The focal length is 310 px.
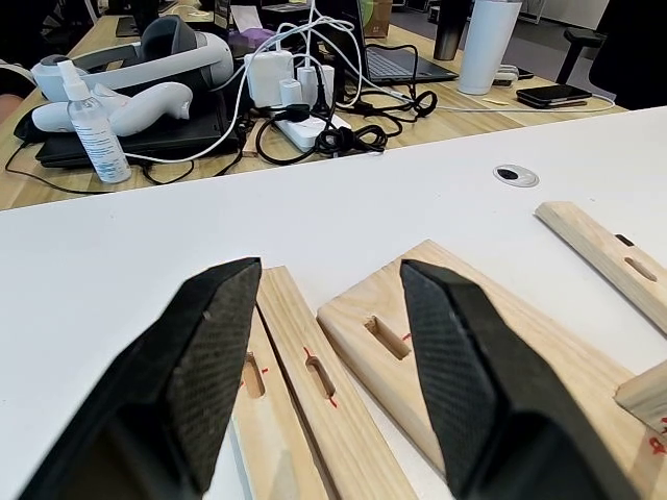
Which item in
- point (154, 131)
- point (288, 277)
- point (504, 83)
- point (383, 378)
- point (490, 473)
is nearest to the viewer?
point (490, 473)

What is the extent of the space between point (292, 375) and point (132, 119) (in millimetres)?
422

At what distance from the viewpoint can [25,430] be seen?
0.194 m

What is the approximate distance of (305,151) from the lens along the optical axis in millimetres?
480

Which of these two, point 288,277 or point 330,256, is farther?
point 330,256

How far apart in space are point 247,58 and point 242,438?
52.6 centimetres

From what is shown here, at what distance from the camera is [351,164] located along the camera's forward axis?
0.450 metres

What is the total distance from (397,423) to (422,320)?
0.148m

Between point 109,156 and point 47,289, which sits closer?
point 47,289

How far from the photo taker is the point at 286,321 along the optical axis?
23.3cm

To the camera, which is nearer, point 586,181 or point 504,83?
point 586,181

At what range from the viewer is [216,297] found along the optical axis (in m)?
0.073

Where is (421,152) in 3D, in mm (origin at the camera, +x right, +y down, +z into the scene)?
(138, -162, 481)

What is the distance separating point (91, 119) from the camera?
35.2 centimetres

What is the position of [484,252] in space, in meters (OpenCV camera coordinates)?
(0.158, -0.007, 0.326)

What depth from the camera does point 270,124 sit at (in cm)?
54.3

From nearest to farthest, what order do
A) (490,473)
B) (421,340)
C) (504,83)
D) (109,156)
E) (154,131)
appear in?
1. (490,473)
2. (421,340)
3. (109,156)
4. (154,131)
5. (504,83)

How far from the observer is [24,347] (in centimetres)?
23.4

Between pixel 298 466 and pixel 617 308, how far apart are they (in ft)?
0.979

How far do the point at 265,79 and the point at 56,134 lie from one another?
31.0cm

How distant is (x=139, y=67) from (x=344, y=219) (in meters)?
0.381

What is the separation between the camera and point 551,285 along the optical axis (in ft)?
0.967

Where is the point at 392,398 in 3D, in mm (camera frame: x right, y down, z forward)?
(38, 87, 197)
